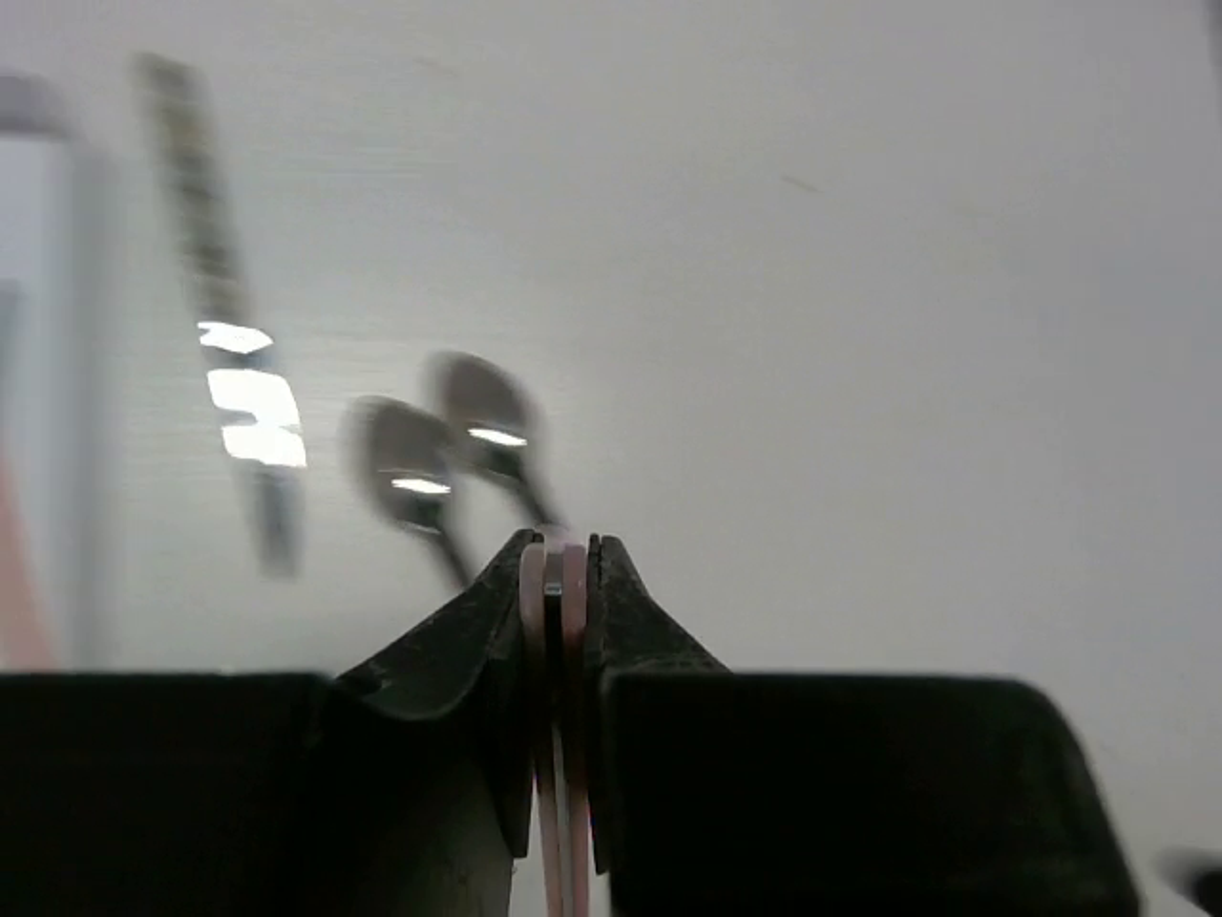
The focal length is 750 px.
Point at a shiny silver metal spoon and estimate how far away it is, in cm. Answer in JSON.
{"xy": [405, 447], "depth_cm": 34.1}
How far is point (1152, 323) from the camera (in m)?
0.493
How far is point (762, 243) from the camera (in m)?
0.412
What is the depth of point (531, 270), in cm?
37.2
